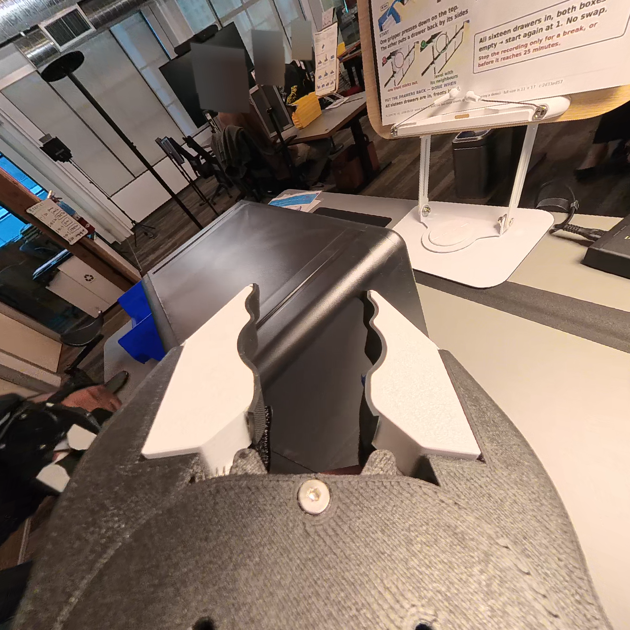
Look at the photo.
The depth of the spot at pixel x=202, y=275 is 23.9 centimetres.
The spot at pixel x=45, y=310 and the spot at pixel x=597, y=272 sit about 555.6 centimetres from each other.
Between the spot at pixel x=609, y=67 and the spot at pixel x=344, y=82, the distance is 599.5 centimetres.
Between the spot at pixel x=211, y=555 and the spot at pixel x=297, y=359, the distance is 10.3 centimetres.
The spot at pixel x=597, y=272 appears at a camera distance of 30.3 centimetres.
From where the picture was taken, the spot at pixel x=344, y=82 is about 473.4 centimetres away.
